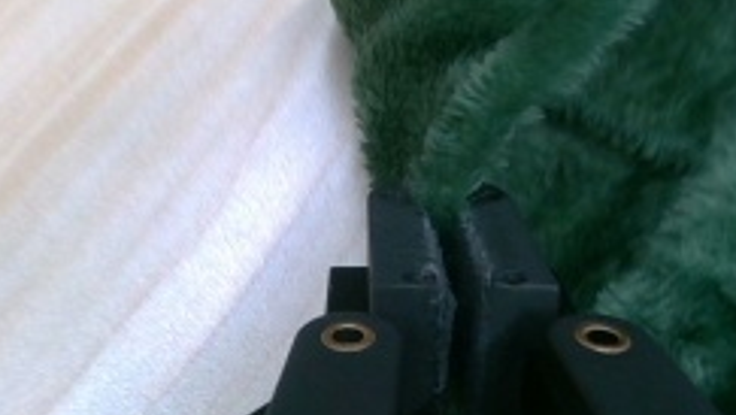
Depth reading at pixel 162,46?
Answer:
In camera coordinates, pixel 162,46 has a depth of 0.145m.
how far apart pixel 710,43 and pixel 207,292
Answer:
Pixel 710,43 and pixel 207,292 are 0.105m apart.
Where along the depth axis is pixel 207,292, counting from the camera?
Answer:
Measured from the camera, pixel 207,292 is 0.124m away.
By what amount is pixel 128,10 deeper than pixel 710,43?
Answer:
Pixel 128,10 is farther from the camera than pixel 710,43 by 0.029m.
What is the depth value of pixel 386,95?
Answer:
The estimated depth of pixel 386,95 from the camera is 0.107m.
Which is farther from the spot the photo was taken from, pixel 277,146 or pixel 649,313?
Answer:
In terms of distance to the camera, between pixel 277,146 and pixel 649,313 the larger belongs to pixel 277,146.
